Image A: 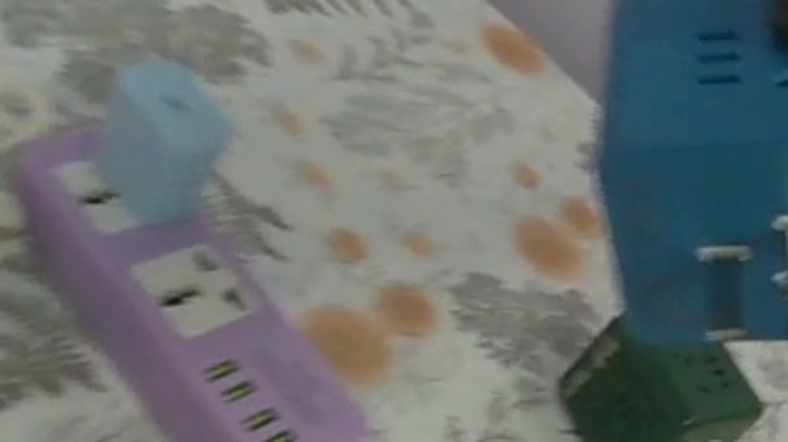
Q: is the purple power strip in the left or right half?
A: left
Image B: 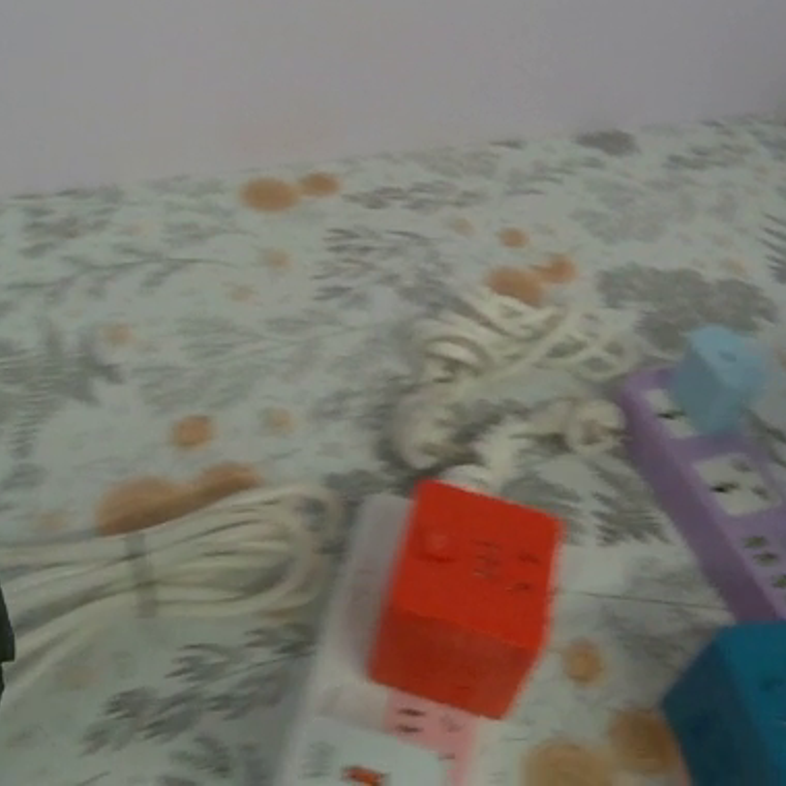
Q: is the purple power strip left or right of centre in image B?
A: right
